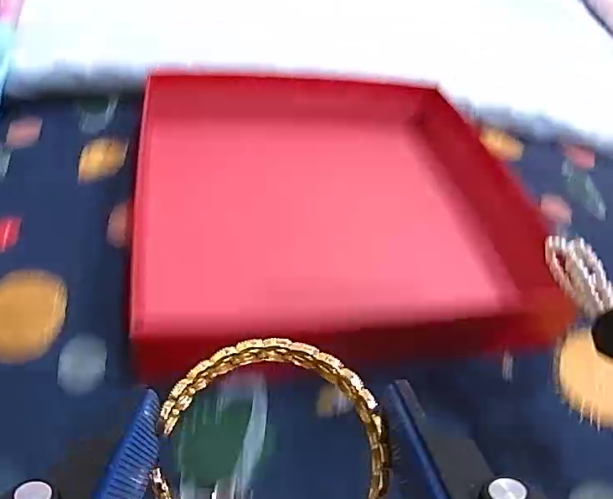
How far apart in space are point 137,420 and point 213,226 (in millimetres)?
222

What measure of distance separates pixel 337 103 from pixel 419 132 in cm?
8.0

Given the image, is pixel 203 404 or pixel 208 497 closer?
pixel 208 497

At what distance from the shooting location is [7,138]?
35.1cm

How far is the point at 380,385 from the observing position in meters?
0.25

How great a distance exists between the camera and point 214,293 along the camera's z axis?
0.27m

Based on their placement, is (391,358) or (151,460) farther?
(391,358)

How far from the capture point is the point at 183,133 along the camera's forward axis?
375 millimetres

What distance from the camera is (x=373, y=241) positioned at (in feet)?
1.07

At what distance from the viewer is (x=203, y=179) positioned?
34.3 centimetres

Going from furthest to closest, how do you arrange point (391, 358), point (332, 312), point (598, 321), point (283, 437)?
point (332, 312) > point (391, 358) > point (283, 437) > point (598, 321)

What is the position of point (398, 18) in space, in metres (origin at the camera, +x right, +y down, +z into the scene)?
(0.114, -0.279, 0.573)

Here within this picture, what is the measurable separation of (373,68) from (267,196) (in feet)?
0.61

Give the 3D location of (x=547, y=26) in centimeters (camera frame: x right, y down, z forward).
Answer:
(42.4, -38.4, 76.6)

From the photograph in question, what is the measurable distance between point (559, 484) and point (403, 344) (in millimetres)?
115

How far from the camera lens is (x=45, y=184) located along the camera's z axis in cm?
31.7

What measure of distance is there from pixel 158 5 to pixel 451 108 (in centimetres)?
30.7

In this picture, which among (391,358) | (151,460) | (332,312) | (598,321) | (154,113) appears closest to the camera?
(151,460)

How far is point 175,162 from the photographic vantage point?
0.35 metres

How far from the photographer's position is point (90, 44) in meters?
0.39

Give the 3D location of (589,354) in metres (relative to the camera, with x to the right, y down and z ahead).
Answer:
(0.181, 0.065, 0.289)

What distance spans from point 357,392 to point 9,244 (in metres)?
0.25

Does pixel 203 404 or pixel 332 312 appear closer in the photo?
pixel 203 404
